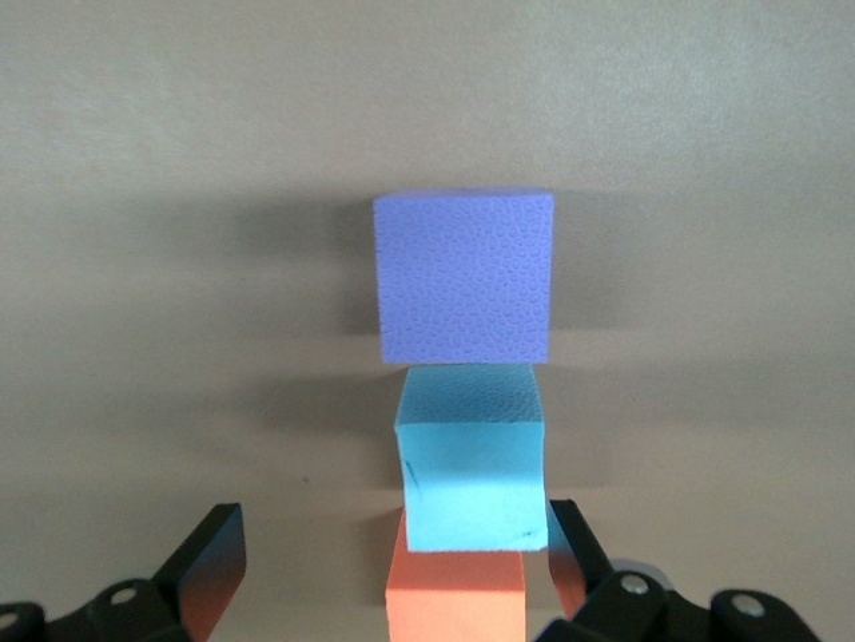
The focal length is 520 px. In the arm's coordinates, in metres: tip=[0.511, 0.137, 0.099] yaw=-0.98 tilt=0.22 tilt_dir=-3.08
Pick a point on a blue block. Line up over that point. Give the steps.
Blue block: at (464, 254)
Spot straight below the gripper: (410, 454)
Error right in the picture ~ 0.019 m
Error up in the picture ~ 0.075 m
Picture right, in the arm's axes = (cos(yaw), sin(yaw)) = (cos(-0.98), sin(-0.98)) = (0.557, -0.830)
Picture up, in the arm's axes = (-sin(yaw), cos(yaw)) = (0.830, 0.557)
Move = error right * picture right + error up * picture up = 0.019 * (0.557, -0.830) + 0.075 * (0.830, 0.557) = (0.073, 0.026) m
Target = tip + move = (0.511, 0.137) + (0.073, 0.026) = (0.584, 0.163) m
Distance to move = sqrt(0.073**2 + 0.026**2) = 0.077 m
Already lined up (within 0.02 m)? 0.077 >= 0.02, so no
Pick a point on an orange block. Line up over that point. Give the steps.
Orange block: at (444, 595)
Spot straight below the gripper: (410, 454)
Error right in the picture ~ 0.011 m
Error up in the picture ~ -0.075 m
Picture right, in the arm's axes = (cos(yaw), sin(yaw)) = (cos(-0.98), sin(-0.98)) = (0.557, -0.830)
Picture up, in the arm's axes = (-sin(yaw), cos(yaw)) = (0.830, 0.557)
Move = error right * picture right + error up * picture up = 0.011 * (0.557, -0.830) + (-0.075) * (0.830, 0.557) = (-0.056, -0.051) m
Target = tip + move = (0.511, 0.137) + (-0.056, -0.051) = (0.455, 0.086) m
Distance to move = sqrt((-0.056)**2 + (-0.051)**2) = 0.076 m
Already lined up (within 0.02 m)? 0.076 >= 0.02, so no
